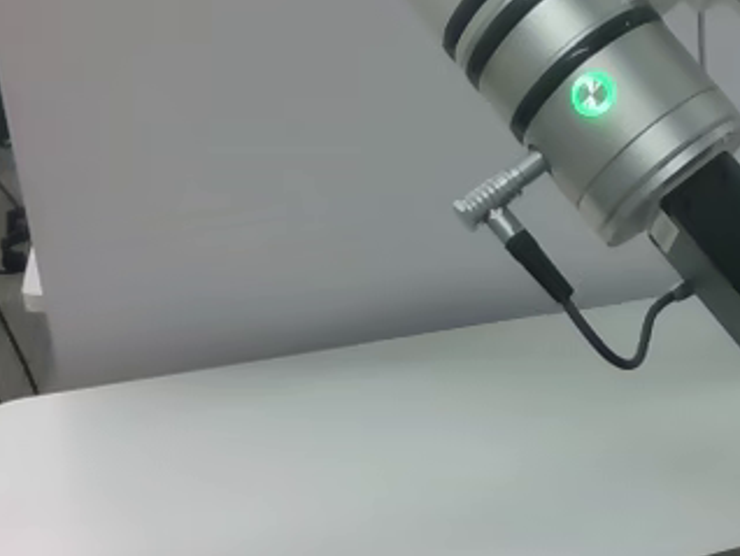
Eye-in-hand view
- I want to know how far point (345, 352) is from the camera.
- 32.5 in or so.
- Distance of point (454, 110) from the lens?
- About 32.9 in from the camera.
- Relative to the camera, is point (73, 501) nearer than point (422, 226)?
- yes
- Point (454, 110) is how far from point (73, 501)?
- Approximately 12.6 in.
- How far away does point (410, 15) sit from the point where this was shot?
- Roughly 32.3 in from the viewpoint.
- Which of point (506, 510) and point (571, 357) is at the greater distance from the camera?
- That's point (571, 357).
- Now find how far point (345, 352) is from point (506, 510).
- approx 9.7 in
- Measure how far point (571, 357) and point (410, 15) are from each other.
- Estimated: 8.6 in.
